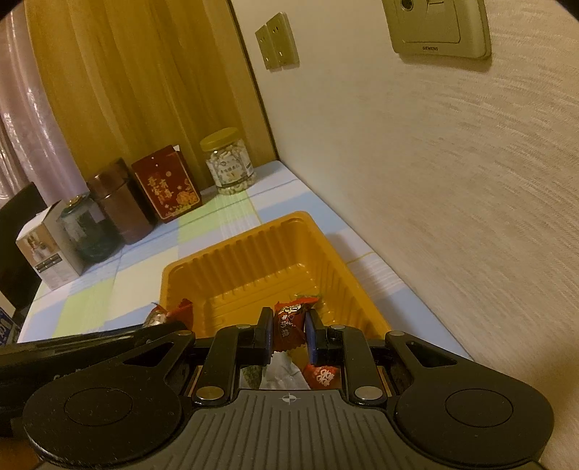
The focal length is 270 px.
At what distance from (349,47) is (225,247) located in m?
0.277

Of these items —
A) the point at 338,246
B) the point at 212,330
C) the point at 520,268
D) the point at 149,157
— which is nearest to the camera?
the point at 520,268

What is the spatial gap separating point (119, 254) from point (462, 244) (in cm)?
66.8

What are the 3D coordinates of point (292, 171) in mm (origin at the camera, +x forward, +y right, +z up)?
(629, 11, 189)

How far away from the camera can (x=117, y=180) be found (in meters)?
0.508

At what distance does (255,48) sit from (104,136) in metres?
0.412

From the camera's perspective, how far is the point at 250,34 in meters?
0.435

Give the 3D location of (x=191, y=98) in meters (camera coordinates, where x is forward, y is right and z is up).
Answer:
(0.543, -0.228, 0.362)

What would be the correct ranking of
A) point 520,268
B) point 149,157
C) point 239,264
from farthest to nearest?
point 149,157 > point 239,264 > point 520,268

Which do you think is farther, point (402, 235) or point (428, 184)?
point (402, 235)

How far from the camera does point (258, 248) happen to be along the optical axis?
0.358 m

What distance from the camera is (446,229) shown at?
0.199m

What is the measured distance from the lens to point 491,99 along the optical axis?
10.2 centimetres

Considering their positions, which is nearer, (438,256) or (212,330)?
(438,256)

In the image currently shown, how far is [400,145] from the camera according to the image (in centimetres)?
21.1

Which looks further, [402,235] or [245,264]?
[245,264]

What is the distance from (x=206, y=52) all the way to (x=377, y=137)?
1.679 feet

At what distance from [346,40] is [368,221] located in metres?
0.225

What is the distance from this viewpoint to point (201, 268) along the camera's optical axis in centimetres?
35.2

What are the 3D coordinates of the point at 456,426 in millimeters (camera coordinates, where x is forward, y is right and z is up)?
(40, 36, -38)

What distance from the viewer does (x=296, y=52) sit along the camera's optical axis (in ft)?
1.000

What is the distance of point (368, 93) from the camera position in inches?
8.49

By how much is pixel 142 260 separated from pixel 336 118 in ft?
1.504
